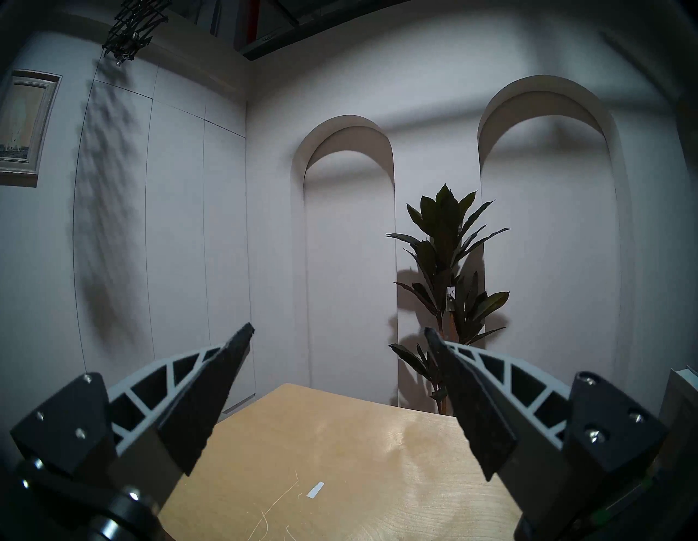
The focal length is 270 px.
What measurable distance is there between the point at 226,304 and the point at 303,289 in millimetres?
584

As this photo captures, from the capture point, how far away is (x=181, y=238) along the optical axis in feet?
5.29

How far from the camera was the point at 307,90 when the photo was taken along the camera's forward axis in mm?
1857

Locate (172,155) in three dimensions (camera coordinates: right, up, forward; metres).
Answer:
(-1.068, 0.712, 1.536)

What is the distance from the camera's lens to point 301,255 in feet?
6.83

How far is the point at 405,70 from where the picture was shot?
5.053 feet

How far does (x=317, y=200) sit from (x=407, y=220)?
806mm

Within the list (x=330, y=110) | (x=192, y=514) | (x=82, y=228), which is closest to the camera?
(x=192, y=514)

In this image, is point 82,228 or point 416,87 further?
point 416,87

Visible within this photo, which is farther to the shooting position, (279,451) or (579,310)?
(579,310)

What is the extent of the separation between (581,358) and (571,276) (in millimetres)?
487

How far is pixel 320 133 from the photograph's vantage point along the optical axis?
1919 millimetres

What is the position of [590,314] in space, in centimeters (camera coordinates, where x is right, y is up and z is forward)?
(141.2, -26.1, 127.9)

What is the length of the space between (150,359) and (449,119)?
2231 millimetres

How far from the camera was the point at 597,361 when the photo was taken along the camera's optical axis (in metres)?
1.25

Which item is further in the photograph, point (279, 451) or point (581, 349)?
point (581, 349)

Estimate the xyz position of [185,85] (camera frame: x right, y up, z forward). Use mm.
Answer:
(-1066, 1247, 1571)

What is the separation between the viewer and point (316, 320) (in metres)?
2.10

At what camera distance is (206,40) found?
5.407ft

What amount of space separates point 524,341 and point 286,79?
2500mm

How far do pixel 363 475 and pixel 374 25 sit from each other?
95.08 inches

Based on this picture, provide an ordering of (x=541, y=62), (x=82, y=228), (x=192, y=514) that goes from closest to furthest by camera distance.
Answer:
(x=192, y=514) → (x=82, y=228) → (x=541, y=62)

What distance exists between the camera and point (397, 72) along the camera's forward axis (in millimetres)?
1564
